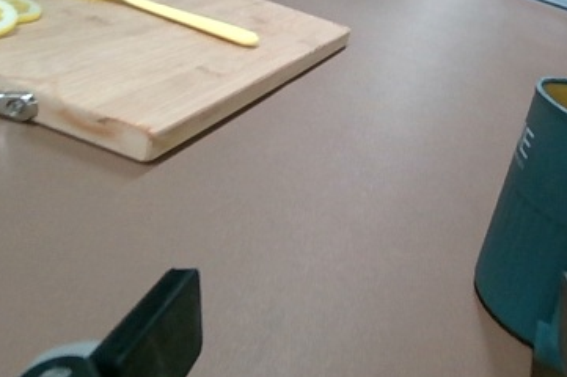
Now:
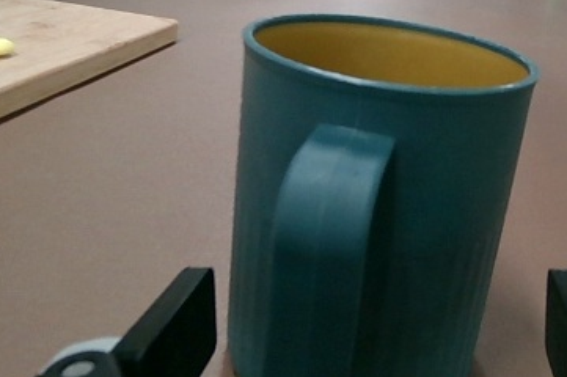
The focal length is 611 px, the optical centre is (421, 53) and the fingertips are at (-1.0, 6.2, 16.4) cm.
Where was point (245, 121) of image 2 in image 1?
[533, 147]
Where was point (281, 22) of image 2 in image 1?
[558, 82]
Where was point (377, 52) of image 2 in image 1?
out of view
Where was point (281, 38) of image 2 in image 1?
[561, 94]
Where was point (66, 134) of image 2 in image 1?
[306, 118]
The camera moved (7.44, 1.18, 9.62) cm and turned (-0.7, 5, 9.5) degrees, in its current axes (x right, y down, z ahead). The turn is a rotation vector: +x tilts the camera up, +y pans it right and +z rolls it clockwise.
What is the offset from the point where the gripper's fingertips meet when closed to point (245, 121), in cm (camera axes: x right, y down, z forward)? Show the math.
In image 1: (533, 147)
Lens distortion: small
Corrected for the turn = (533, 147) rotated by (0.7, -5, -9.5) degrees = (492, 123)
Disparity in x = 492 - 245 = 247 px
Pixels from centre = 492 - 421 = 71 px
Depth = (focal length × move right - pixels from centre × move ahead) / disparity = (611 × 7.44 - 71 × 9.62) / 247 = (4545.84 - 683.02) / 247 = 3862.82 / 247 = 15.6 cm
Right of the camera = (x - centre x) × depth / focal length = (245 - 421) × 15.6 / 611 = -4.5 cm
Down from the camera = (y - centre y) × depth / focal length = (121 - 53) × 15.6 / 611 = 1.7 cm
Offset = (right, down, depth) - fingertips = (-4.5, 1.7, 15.6) - (-1.0, 6.2, 16.4) = (-3.5, -4.5, -0.8) cm
Would the fingertips close on that exact spot? no
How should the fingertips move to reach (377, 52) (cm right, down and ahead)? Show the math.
In image 1: out of view, so can't triangulate
Estimated depth ≈ 19.8 cm
Right of the camera = (x - centre x) × depth / focal length = (377 - 421) × 19.8 / 611 = -1.4 cm
Down from the camera = (y - centre y) × depth / focal length = (52 - 53) × 19.8 / 611 = 0.0 cm
Offset = (right, down, depth) - fingertips = (-1.4, 0.0, 19.8) - (-1.0, 6.2, 16.4) = (-0.4, -6.2, 3.4) cm
Would the fingertips close on that exact spot? no
